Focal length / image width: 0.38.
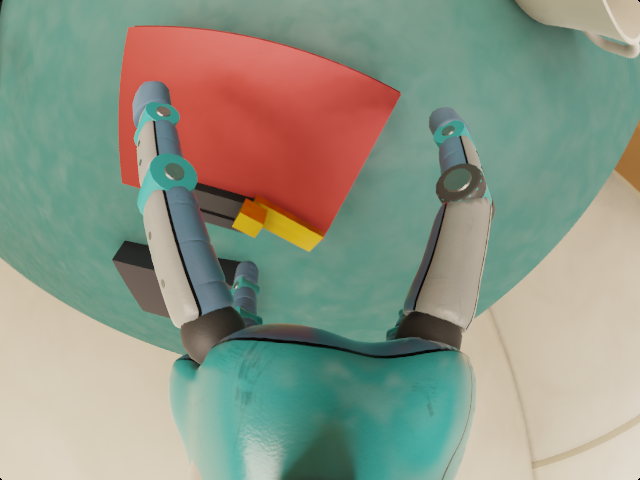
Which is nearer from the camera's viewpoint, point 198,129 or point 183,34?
point 183,34

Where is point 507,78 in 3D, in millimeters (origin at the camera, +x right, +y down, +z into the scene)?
(152, -131, 121)

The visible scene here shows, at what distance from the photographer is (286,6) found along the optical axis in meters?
0.102

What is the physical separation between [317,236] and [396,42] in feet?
0.481

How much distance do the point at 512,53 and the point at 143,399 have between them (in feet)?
3.386

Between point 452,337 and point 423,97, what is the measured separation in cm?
16.9

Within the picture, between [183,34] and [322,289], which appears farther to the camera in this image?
[322,289]

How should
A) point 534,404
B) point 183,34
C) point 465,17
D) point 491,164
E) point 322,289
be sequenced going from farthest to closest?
point 534,404, point 322,289, point 491,164, point 465,17, point 183,34

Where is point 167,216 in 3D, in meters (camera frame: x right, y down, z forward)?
(-0.035, -0.005, 0.048)

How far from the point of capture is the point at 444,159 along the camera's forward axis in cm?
6.7

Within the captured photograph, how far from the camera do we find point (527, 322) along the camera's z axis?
115.9cm

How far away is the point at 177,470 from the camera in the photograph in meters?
0.376

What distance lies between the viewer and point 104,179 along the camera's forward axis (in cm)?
18.0

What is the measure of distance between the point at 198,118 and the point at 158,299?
26.3 cm

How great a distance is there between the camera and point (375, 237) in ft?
0.783

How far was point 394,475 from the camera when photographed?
2.3 centimetres

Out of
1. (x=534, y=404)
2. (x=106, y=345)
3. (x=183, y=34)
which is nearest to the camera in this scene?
(x=183, y=34)

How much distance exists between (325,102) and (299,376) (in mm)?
116

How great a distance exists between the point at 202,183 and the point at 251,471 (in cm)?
14.7

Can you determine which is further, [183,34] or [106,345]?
[106,345]

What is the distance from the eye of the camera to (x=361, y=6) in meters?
0.102

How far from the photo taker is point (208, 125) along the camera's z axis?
0.364 feet

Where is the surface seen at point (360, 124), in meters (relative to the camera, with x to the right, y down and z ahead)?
(0.021, -0.060, 0.114)
